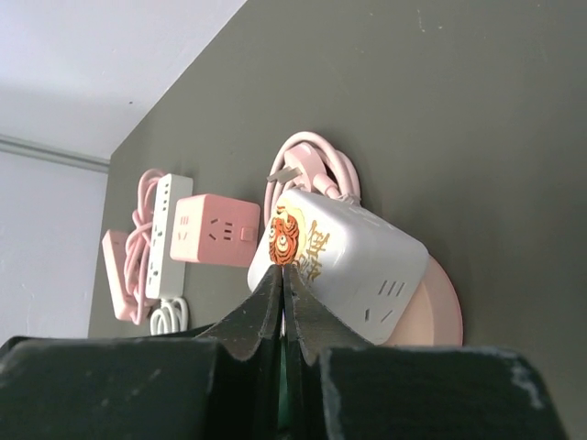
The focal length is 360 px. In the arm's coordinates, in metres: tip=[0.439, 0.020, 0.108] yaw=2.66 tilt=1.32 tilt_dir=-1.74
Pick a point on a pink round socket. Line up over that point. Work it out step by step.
Pink round socket: at (431, 321)
Where the gripper would land: (410, 289)
Gap right in the picture ~ 0.027 m
Gap up in the picture ~ -0.019 m
Picture right, in the arm's axes = (cos(yaw), sin(yaw)) = (cos(2.66), sin(2.66)) = (-0.886, 0.463)
Picture up, in the arm's axes = (-sin(yaw), cos(yaw)) = (-0.463, -0.886)
Move = gap right * picture right + gap up * picture up = 0.027 * (-0.886, 0.463) + (-0.019) * (-0.463, -0.886) = (-0.015, 0.029) m
New position = tip + move = (0.439, 0.020) + (-0.015, 0.029) = (0.424, 0.049) m
Length of the move = sqrt((-0.015)**2 + 0.029**2) = 0.033 m
Lined up before the move (within 0.02 m)? 0.033 >= 0.02, so no
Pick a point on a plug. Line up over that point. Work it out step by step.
Plug: at (215, 226)
Where the gripper would land: (410, 289)
Gap right in the picture ~ -0.156 m
Gap up in the picture ~ 0.065 m
Picture right, in the arm's axes = (cos(yaw), sin(yaw)) = (cos(2.66), sin(2.66)) = (-0.886, 0.463)
Picture up, in the arm's axes = (-sin(yaw), cos(yaw)) = (-0.463, -0.886)
Move = gap right * picture right + gap up * picture up = -0.156 * (-0.886, 0.463) + 0.065 * (-0.463, -0.886) = (0.108, -0.130) m
New position = tip + move = (0.439, 0.020) + (0.108, -0.130) = (0.547, -0.110) m
Length of the move = sqrt(0.108**2 + (-0.130)**2) = 0.169 m
Lined up before the move (within 0.02 m)? 0.169 >= 0.02, so no
